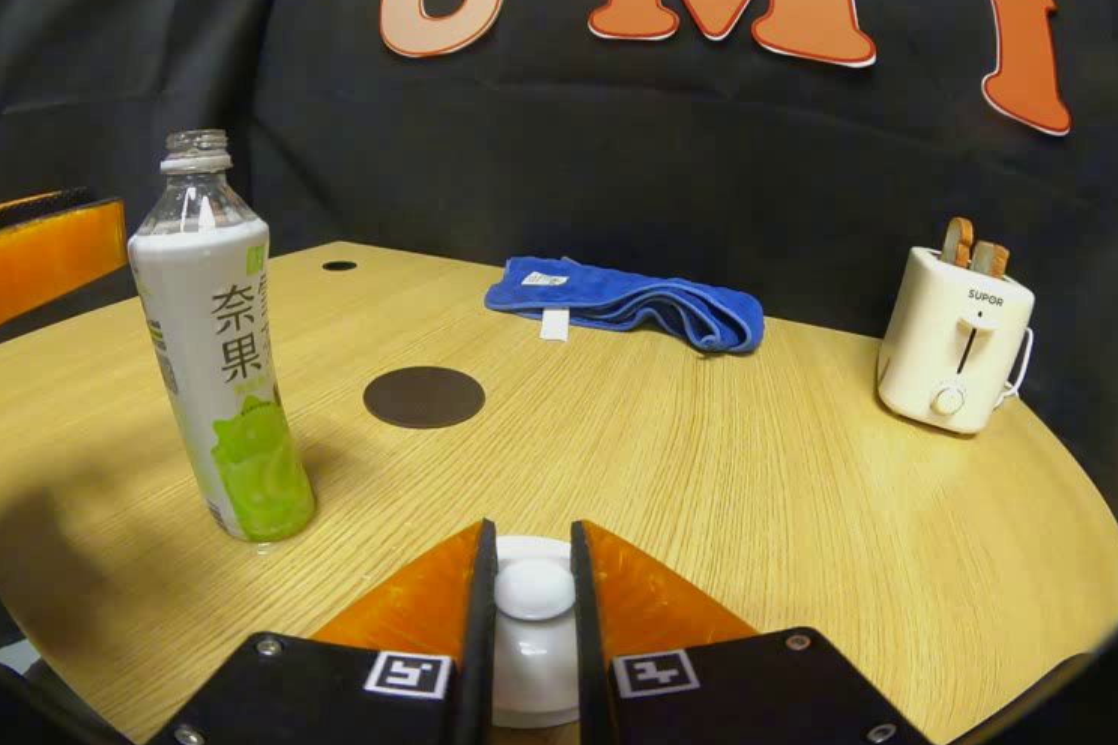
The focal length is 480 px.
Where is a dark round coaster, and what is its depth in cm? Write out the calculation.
Position in the image: (420, 398)
Opposite edges: (364, 397), (484, 397)
Apparent span = 484 − 364 = 120 px
Physical span ≈ 9.3 cm
Depth = focal length × physical span / apparent span = 480 × 9.3 / 120 = 37.2 cm
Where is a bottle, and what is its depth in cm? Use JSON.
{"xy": [199, 244], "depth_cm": 13.3}
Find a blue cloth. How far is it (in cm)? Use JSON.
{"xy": [613, 301], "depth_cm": 51.6}
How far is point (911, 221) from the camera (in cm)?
40.8
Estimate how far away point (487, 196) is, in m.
0.676
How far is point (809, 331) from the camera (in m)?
0.517
